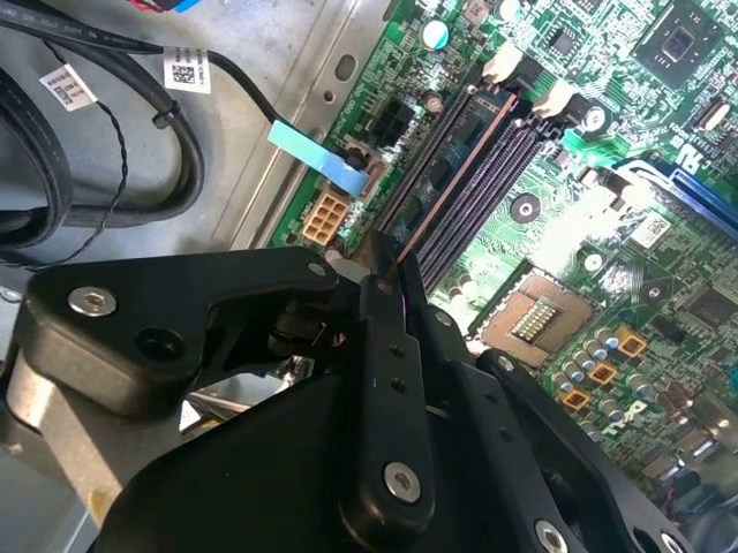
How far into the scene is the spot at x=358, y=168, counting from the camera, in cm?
15.3 centimetres

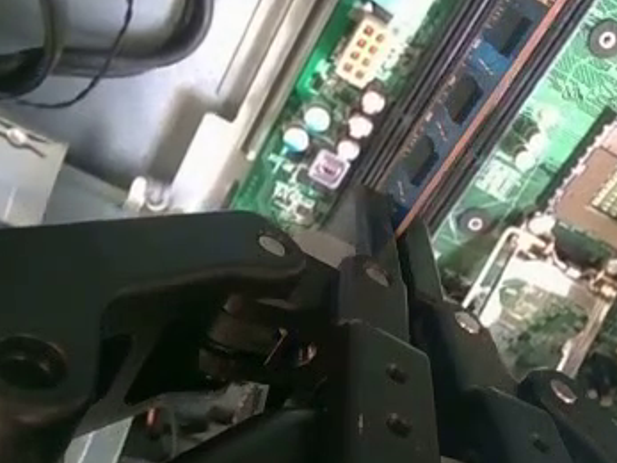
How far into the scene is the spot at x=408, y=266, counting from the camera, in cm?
14.1 centimetres

